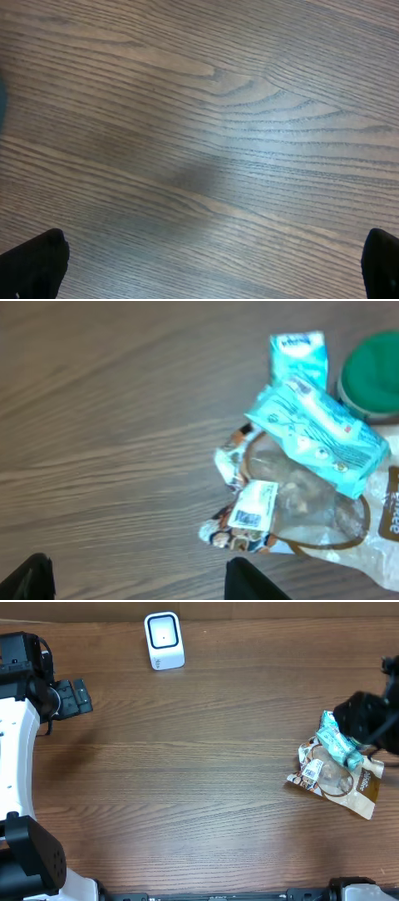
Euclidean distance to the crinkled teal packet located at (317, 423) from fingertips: 0.292 m
